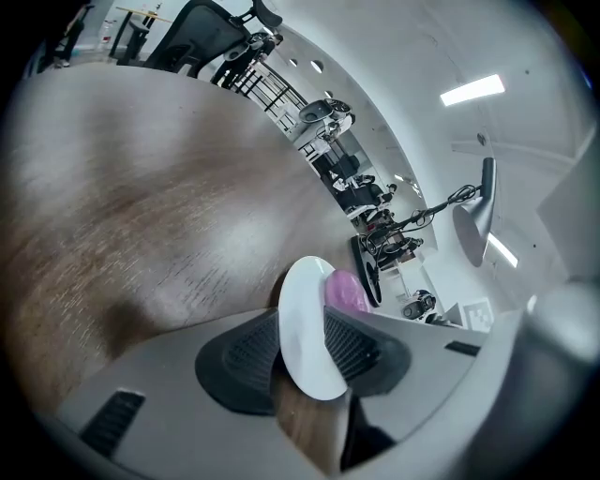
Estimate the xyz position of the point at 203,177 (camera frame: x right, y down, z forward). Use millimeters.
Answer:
(-89, -56, 109)

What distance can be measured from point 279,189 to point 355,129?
474.2 centimetres

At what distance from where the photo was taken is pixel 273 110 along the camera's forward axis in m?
2.639

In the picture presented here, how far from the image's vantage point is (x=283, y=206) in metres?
0.196

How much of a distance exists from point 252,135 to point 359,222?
13.834ft

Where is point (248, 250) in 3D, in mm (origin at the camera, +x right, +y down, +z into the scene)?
(-46, 10, 118)

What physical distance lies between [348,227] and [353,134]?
4.568 m

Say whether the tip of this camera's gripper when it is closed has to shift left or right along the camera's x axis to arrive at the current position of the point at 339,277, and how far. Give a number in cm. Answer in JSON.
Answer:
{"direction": "right", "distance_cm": 3.6}

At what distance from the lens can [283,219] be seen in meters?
0.181

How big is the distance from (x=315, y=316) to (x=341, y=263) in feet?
0.486

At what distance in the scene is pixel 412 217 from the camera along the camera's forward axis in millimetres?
329

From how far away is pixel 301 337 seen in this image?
0.120 metres

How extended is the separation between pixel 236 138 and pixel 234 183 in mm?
105

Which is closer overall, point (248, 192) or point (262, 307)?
point (262, 307)

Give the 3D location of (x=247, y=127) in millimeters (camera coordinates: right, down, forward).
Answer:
(-104, -215, 224)

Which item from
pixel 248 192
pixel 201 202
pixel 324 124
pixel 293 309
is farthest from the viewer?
pixel 324 124

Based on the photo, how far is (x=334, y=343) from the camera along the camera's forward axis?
9.2 centimetres

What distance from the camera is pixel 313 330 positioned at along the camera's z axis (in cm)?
12.9

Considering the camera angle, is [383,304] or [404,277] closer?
[383,304]

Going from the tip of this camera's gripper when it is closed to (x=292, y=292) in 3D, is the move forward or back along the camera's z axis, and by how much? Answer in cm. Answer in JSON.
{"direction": "forward", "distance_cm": 2.3}

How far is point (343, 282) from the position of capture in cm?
15.4

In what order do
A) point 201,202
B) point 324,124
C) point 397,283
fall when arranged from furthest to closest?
point 397,283, point 324,124, point 201,202

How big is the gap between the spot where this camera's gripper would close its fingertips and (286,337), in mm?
41

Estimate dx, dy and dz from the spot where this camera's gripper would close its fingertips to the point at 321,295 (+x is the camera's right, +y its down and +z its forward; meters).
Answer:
(0.014, 0.011, 0.042)

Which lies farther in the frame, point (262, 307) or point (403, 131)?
point (403, 131)

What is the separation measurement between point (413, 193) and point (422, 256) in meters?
1.955

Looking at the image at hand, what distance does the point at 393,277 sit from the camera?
3.599 meters
